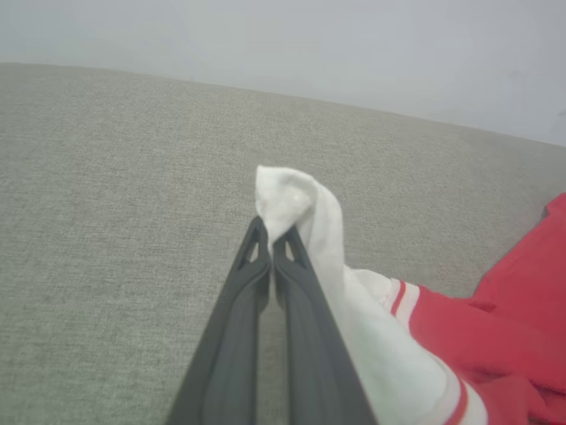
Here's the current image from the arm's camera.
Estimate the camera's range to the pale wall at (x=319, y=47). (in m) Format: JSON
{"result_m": 0.512}

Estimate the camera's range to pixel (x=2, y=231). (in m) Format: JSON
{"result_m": 0.166}

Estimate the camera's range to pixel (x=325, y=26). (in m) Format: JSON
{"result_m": 0.489}

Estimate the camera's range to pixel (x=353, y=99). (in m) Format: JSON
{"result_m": 0.584}

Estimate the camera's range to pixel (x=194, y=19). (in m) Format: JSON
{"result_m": 0.466}

